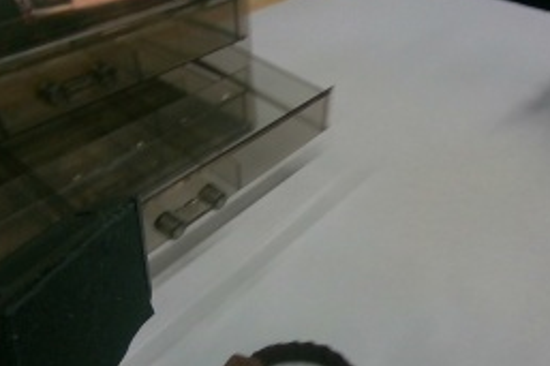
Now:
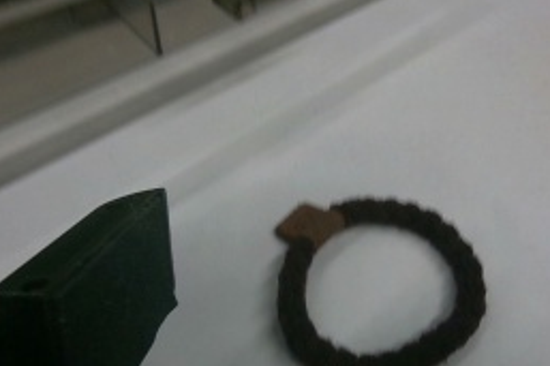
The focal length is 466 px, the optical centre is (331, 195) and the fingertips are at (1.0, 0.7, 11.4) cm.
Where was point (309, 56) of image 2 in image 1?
[234, 237]
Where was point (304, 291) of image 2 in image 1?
out of view
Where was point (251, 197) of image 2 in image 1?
[196, 356]
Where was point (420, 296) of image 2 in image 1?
out of view
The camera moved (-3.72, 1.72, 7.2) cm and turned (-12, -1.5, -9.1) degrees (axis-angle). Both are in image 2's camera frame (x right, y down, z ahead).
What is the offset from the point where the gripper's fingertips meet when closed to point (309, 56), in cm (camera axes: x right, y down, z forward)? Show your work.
Match in image 1: (234, 237)
Lens distortion: small
With the camera's turn undone = (234, 237) rotated by (12, 1.5, 9.1) degrees = (248, 124)
Shift in y = 124 − 56 = 68 px
Pixels from centre = 124 − 195 = -71 px
Depth = (focal length × move down − pixels from centre × move ahead) ÷ shift = (466 × 1.72 − (-71) × 7.2) ÷ 68 = (801.52 − (-511.2)) ÷ 68 = 1312.72 ÷ 68 = 19.3 cm
Right of the camera = (x − centre x) × depth ÷ focal length = (309 − 331) × 19.3 ÷ 466 = -0.9 cm
Down from the camera = (y − centre y) × depth ÷ focal length = (56 − 195) × 19.3 ÷ 466 = -5.8 cm
From the fingertips = (right, down, depth) − fingertips = (-0.9, -5.8, 19.3) − (1.0, 0.7, 11.4) = (-1.9, -6.5, 7.9) cm
Between the fingers? no
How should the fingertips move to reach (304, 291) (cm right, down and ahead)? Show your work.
Match in image 1: out of view, so can't triangulate
Depth ≈ 13.6 cm
Right of the camera = (x − centre x) × depth ÷ focal length = (304 − 331) × 13.6 ÷ 466 = -0.8 cm
Down from the camera = (y − centre y) × depth ÷ focal length = (291 − 195) × 13.6 ÷ 466 = 2.8 cm
From the fingertips = (right, down, depth) − fingertips = (-0.8, 2.8, 13.6) − (1.0, 0.7, 11.4) = (-1.8, 2.1, 2.2) cm
Between the fingers? no
